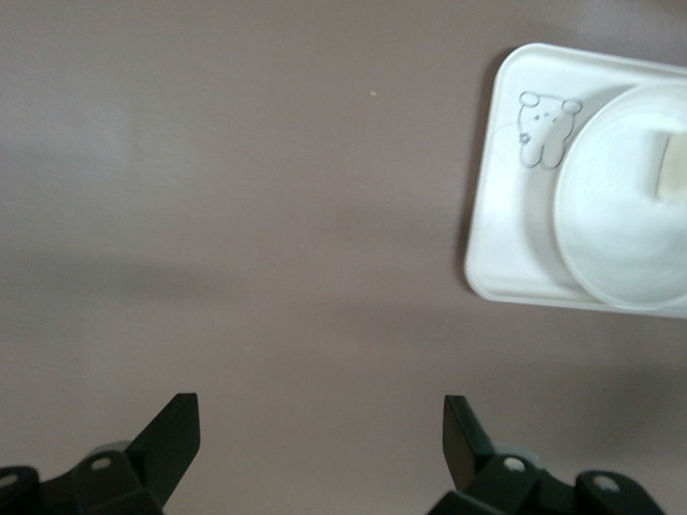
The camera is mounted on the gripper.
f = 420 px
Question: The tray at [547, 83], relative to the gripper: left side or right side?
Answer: From what I can see, right.

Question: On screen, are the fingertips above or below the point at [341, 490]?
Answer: The fingertips appear above the point at [341, 490] in the shot.

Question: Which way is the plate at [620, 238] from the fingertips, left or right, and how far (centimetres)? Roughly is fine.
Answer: 27 cm right.

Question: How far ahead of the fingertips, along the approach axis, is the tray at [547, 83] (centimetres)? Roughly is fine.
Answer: 21 cm ahead.

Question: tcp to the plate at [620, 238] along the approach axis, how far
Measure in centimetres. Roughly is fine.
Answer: The plate at [620, 238]: 24 cm.

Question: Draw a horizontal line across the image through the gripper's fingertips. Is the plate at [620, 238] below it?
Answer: No.

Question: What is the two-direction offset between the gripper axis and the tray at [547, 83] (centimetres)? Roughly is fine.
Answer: Go 18 cm right and 20 cm up.

